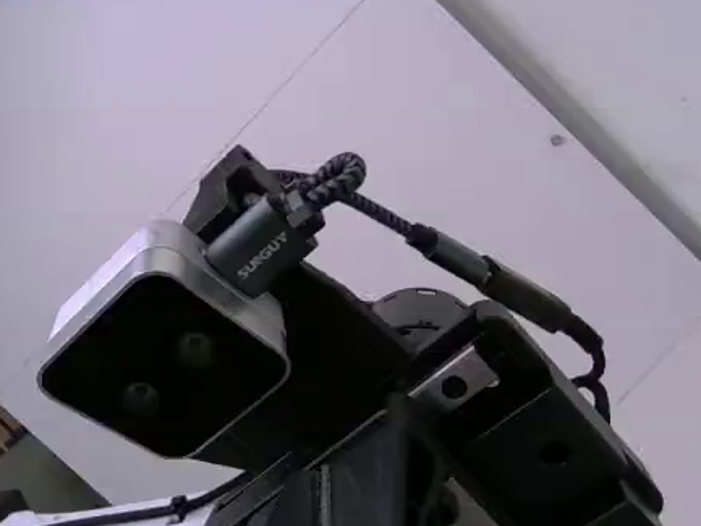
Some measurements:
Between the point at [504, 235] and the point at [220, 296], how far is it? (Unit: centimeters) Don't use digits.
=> seventy-three centimetres
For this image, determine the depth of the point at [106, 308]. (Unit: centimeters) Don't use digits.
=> thirteen centimetres
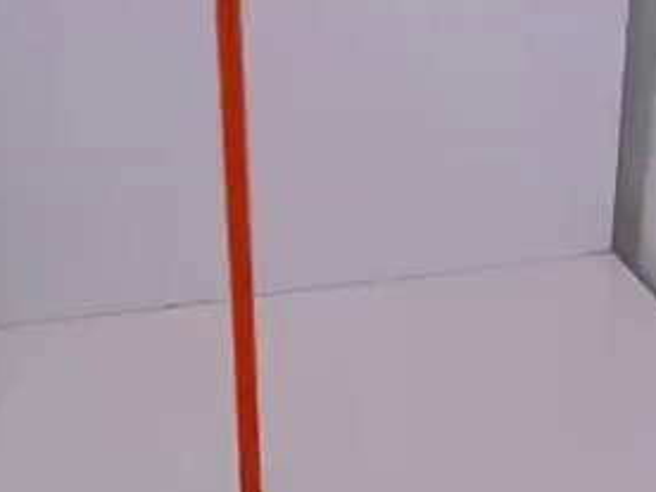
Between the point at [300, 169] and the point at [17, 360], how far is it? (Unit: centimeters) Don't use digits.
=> thirty centimetres
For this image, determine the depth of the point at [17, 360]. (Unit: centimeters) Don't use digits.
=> eighty centimetres
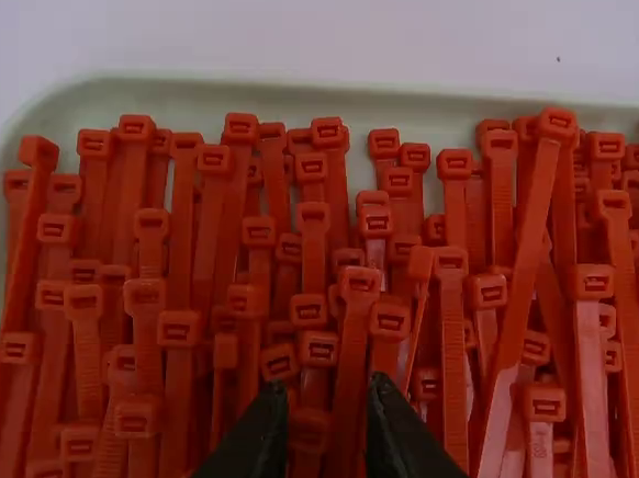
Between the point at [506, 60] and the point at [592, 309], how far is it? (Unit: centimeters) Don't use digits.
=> nine centimetres
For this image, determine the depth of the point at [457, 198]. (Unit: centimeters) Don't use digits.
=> twelve centimetres
